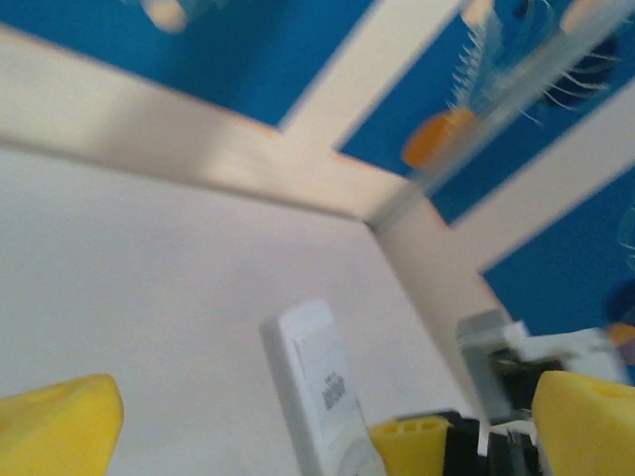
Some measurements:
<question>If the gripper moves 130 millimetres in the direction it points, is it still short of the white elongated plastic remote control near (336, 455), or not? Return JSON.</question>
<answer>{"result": false}</answer>
